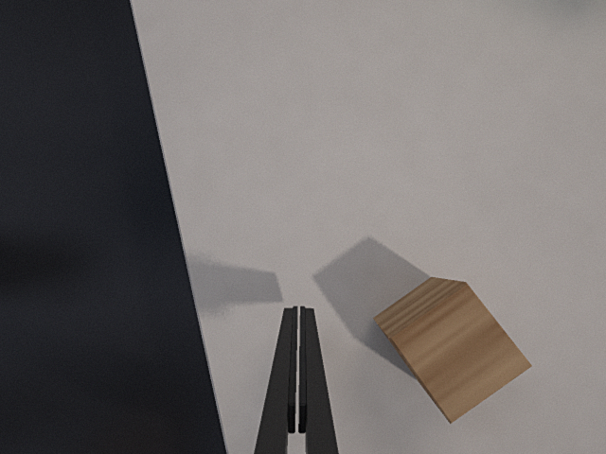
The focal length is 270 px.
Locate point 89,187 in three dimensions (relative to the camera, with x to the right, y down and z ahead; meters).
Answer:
(-0.646, -0.119, 0.828)

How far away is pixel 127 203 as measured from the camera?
81.1cm

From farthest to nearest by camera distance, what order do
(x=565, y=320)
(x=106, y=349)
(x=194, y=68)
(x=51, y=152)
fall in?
(x=51, y=152) > (x=106, y=349) > (x=194, y=68) > (x=565, y=320)

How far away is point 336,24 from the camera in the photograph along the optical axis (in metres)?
0.16

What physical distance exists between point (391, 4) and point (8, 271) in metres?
1.17

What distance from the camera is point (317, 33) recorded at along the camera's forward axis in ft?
0.52

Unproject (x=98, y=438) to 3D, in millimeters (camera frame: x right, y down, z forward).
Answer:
(-547, 568, 734)

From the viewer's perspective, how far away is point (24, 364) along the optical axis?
2.550 feet

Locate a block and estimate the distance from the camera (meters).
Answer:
(452, 344), 0.099 meters

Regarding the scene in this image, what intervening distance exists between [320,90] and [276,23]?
0.167 ft

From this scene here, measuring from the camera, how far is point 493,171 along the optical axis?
0.14m

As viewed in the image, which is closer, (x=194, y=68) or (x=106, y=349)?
(x=194, y=68)

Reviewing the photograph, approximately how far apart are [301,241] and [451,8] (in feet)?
0.51

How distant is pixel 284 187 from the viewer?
0.486 feet

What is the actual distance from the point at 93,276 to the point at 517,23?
1.00m

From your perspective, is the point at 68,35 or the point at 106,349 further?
the point at 68,35

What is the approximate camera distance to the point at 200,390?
0.73 meters

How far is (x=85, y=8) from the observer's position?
0.91 meters
